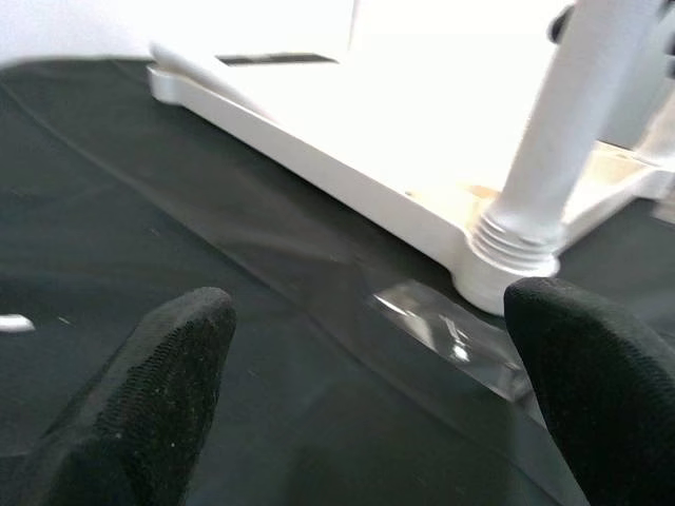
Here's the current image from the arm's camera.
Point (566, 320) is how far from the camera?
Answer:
~3.1 in
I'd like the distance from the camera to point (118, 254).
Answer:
~11.5 in
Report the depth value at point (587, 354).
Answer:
~2.9 in
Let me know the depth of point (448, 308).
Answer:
~11.3 in
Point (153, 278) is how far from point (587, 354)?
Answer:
~10.2 in
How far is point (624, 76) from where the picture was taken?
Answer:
~8.7 in
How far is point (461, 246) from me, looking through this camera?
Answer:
~12.0 in
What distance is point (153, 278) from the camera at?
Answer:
~10.9 in
